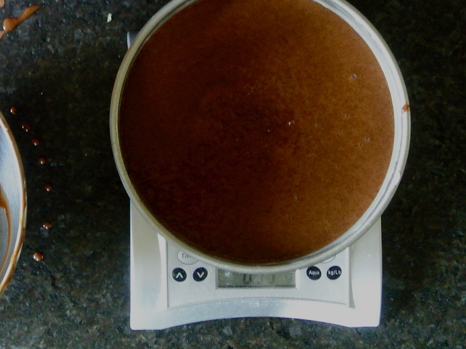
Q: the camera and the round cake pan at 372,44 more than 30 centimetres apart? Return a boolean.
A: True
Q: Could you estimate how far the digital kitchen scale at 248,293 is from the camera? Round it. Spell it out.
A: Sixty-seven centimetres
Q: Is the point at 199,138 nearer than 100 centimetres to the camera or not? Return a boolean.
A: True
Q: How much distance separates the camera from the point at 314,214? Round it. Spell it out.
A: Sixty-one centimetres
